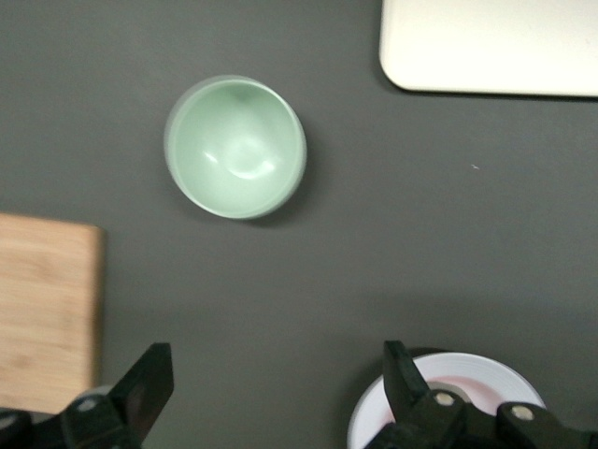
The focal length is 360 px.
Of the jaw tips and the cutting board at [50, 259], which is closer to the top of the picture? the cutting board at [50, 259]
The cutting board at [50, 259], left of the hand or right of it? left
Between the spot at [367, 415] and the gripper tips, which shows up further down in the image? the spot at [367, 415]
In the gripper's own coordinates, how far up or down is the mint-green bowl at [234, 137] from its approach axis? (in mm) up: 141 millimeters
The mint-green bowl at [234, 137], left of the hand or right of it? left
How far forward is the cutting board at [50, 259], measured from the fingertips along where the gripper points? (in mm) approximately 258 millimeters
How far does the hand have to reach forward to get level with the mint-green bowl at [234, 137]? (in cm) approximately 25.1 centimeters
